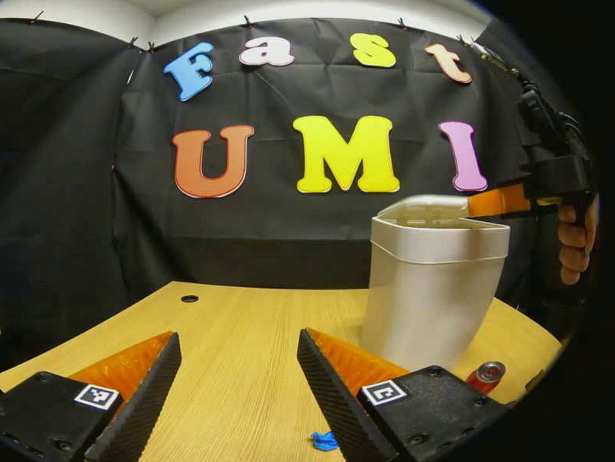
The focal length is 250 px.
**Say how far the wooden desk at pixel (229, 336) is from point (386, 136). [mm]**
831 mm.

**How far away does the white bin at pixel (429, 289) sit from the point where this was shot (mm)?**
262 mm.

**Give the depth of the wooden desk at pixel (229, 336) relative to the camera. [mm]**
414 mm.

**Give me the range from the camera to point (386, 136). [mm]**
792 mm.

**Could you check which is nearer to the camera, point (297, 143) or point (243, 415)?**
Point (243, 415).

